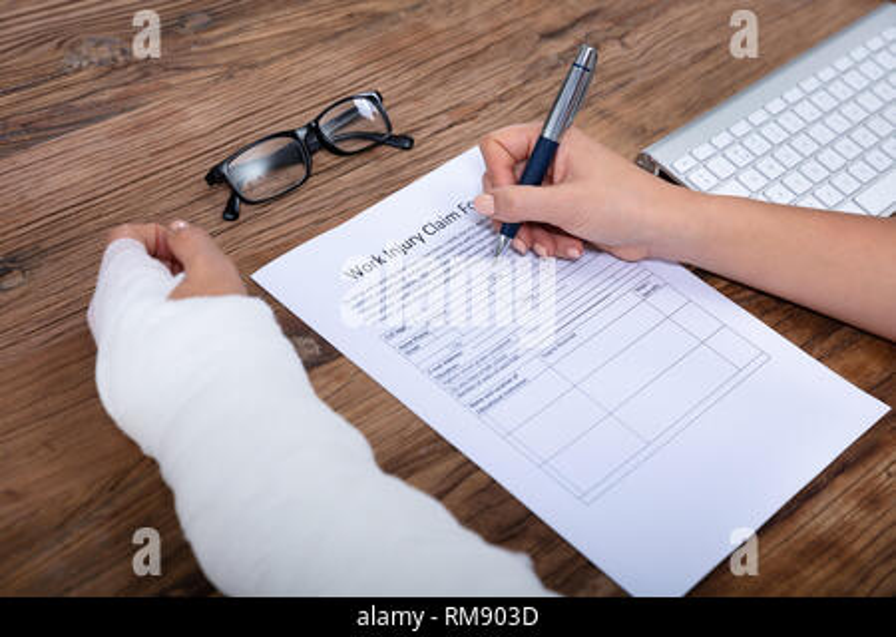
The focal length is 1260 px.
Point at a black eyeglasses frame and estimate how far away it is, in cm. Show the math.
Location: (307, 150)
Edge pixels: (210, 184), (387, 116)
Apparent size = √((387 − 210)² + (184 − 116)²) = 190 px
Physical size ≈ 11.3 cm
Distance = focal length × physical size ÷ apparent size = 1260 × 11.3 ÷ 190 = 74.9 cm
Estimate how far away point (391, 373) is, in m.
0.66
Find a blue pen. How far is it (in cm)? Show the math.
Location: (554, 130)
Edge pixels: (496, 255), (592, 48)
Apparent size = √((592 − 496)² + (255 − 48)²) = 228 px
Physical size ≈ 12.3 cm
Distance = focal length × physical size ÷ apparent size = 1260 × 12.3 ÷ 228 = 68.0 cm
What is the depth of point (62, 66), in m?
0.79
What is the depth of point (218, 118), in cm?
76.7
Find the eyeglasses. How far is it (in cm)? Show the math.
Location: (297, 150)
Edge pixels: (210, 184), (385, 114)
Apparent size = √((385 − 210)² + (184 − 114)²) = 188 px
Physical size ≈ 11.2 cm
Distance = focal length × physical size ÷ apparent size = 1260 × 11.2 ÷ 188 = 75.1 cm
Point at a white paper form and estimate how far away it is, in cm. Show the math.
Location: (576, 383)
Edge pixels: (301, 245), (803, 484)
Apparent size = √((803 − 301)² + (484 − 245)²) = 556 px
Physical size ≈ 29.0 cm
Distance = focal length × physical size ÷ apparent size = 1260 × 29.0 ÷ 556 = 65.7 cm
